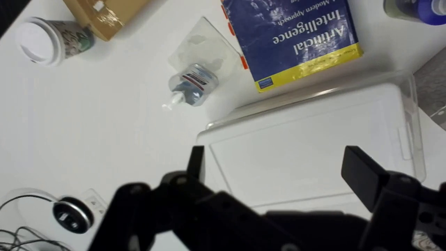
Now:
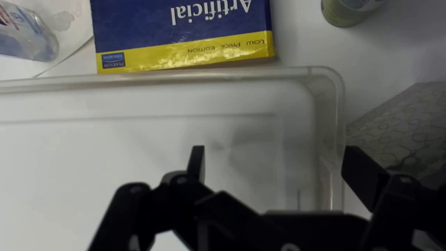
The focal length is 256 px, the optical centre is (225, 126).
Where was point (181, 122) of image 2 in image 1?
[334, 113]
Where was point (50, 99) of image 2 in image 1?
[267, 119]
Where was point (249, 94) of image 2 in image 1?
[366, 94]
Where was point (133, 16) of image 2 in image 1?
[272, 56]
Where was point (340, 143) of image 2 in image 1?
[414, 102]
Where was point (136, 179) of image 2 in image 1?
[316, 141]
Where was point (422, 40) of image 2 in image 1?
out of view
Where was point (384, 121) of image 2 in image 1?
[436, 75]
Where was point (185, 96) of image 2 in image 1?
[334, 102]
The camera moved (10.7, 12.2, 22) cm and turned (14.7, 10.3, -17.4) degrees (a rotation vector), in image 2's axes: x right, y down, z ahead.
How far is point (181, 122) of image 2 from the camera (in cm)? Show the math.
Same point in image 1: (334, 113)
Lens distortion: small
Corrected for the turn = (334, 113) rotated by (-14.7, -10.3, 17.4) degrees = (275, 203)
Parallax in x = 275 − 181 = 94 px
Pixels from centre = 275 − 225 = 50 px
Depth = (focal length × move right − pixels from centre × move ahead) / parallax = (256 × 10.7 − 50 × 22) / 94 = (2739.2 − 1100) / 94 = 1639.2 / 94 = 17.4 cm
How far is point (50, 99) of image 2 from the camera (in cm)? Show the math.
Same point in image 1: (267, 119)
Lens distortion: small
Corrected for the turn = (267, 119) rotated by (-14.7, -10.3, 17.4) degrees = (212, 191)
Parallax in x = 212 − 50 = 162 px
Pixels from centre = 212 − 225 = -13 px
Depth = (focal length × move right − pixels from centre × move ahead) / parallax = (256 × 10.7 − (-13) × 22) / 162 = (2739.2 − (-286)) / 162 = 3025.2 / 162 = 18.7 cm
